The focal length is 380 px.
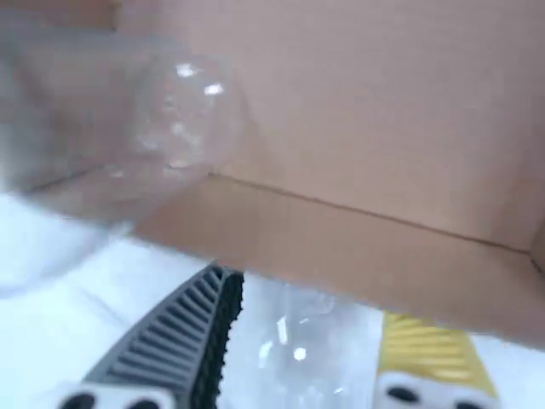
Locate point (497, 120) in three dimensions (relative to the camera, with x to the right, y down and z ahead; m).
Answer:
(0.066, -0.025, 0.113)

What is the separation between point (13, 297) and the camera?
0.604 feet

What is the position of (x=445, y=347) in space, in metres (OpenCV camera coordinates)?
(0.039, 0.032, 0.087)

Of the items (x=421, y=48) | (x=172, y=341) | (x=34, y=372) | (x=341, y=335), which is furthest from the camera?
(x=34, y=372)

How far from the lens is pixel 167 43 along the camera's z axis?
0.124 meters

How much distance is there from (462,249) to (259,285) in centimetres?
7.4

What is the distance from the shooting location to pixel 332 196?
130 mm

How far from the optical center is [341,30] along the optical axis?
114mm

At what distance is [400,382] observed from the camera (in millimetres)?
76

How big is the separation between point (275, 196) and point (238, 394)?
99mm

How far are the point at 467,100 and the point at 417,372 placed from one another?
7.8 centimetres

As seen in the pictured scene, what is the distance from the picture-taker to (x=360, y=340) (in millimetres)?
150

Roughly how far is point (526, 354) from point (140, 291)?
5.94 inches

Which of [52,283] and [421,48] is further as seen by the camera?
[52,283]

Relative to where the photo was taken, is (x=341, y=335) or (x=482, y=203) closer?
(x=482, y=203)

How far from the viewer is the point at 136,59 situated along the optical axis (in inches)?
4.91

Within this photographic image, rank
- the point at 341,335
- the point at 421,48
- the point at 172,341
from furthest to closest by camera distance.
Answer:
the point at 341,335 → the point at 421,48 → the point at 172,341

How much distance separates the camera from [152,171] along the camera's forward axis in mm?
129

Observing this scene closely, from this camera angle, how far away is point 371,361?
152 mm

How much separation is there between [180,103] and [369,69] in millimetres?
62

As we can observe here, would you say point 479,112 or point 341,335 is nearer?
point 479,112

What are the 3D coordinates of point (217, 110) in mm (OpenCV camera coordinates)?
(-18, -32, 128)

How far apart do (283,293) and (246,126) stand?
6.6 cm
